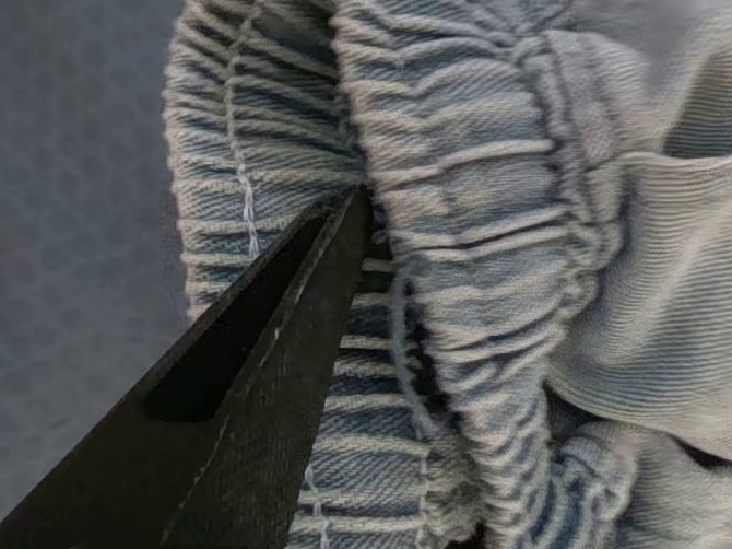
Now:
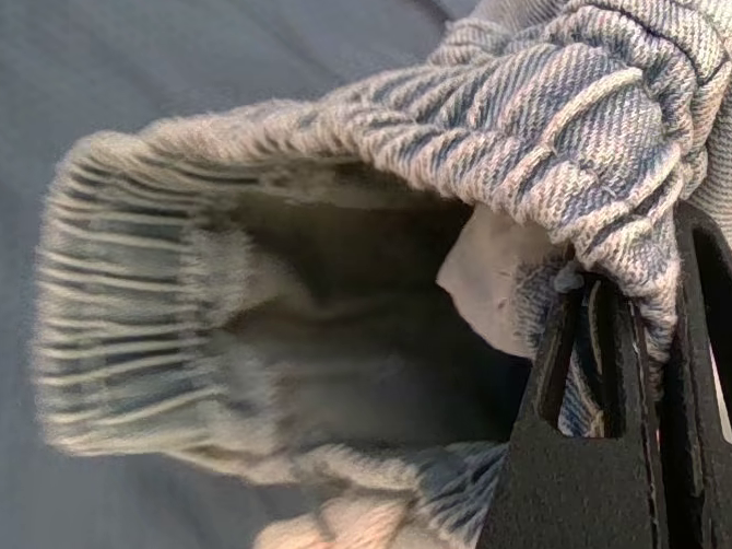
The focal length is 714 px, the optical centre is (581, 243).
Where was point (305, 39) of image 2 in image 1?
out of view
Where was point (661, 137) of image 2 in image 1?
moved
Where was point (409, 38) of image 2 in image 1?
out of view
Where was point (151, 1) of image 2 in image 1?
out of view
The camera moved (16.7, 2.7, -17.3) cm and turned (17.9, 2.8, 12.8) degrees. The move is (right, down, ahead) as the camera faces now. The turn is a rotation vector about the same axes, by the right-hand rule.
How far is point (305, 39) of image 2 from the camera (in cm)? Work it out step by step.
Match in image 1: out of view, so can't triangulate
Depth by eye ≈ 43.2 cm
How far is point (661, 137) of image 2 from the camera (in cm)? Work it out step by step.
Match in image 1: it moved, so can't triangulate
Depth by eye ≈ 11.8 cm
